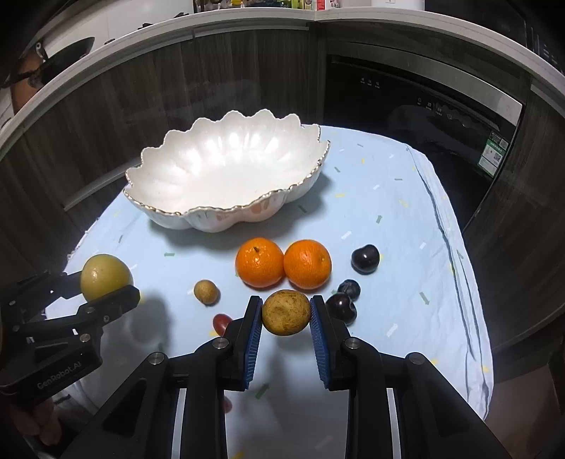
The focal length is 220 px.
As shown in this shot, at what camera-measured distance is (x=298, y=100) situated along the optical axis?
63.5 cm

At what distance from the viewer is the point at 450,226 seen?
0.235m

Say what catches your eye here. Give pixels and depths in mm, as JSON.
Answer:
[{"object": "small brown-speckled fruit", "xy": [286, 312], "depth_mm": 102}, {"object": "white scalloped bowl", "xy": [197, 212], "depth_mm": 173}]

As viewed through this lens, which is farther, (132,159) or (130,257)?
(132,159)

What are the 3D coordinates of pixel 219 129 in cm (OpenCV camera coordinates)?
(-12.1, -21.0, 34.9)

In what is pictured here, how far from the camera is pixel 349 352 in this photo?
67mm

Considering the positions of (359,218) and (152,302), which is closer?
(152,302)

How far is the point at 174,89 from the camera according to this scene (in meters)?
0.430

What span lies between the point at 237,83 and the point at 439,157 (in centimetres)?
57.9

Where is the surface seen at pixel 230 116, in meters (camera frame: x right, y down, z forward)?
(-0.102, -0.237, 0.348)

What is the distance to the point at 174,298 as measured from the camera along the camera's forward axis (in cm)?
19.4

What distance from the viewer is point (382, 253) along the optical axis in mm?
219

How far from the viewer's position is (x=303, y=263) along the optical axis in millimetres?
179

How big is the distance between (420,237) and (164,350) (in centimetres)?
30.3

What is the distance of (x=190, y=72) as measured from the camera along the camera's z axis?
16.36 inches

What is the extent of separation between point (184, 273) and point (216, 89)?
561mm

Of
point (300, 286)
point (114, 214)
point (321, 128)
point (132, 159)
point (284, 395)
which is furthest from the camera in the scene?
point (132, 159)

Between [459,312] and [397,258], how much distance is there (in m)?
0.095
